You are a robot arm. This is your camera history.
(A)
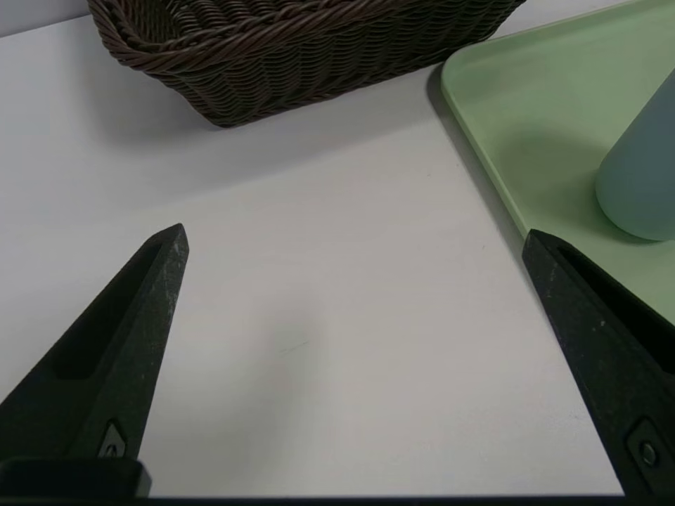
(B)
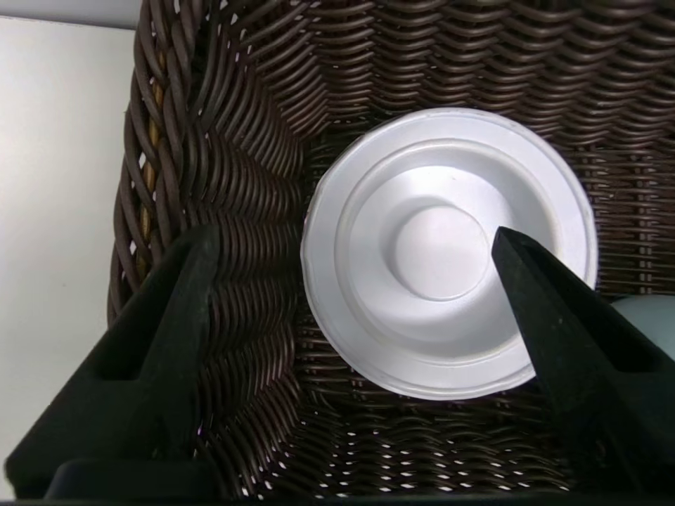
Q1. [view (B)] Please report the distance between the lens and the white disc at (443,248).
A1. approximately 0.18 metres

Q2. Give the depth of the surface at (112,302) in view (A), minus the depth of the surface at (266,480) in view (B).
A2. -0.06 metres

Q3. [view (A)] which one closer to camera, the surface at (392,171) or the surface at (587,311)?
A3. the surface at (587,311)

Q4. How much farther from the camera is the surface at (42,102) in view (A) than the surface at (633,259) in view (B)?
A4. 0.14 metres

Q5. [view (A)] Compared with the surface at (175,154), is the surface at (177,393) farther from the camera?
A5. no

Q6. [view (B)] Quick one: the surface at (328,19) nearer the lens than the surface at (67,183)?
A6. yes

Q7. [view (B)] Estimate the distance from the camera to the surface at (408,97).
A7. approximately 0.19 metres

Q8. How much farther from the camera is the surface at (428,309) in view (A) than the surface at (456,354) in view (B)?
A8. 0.09 metres

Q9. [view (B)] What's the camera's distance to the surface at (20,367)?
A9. approximately 0.22 metres

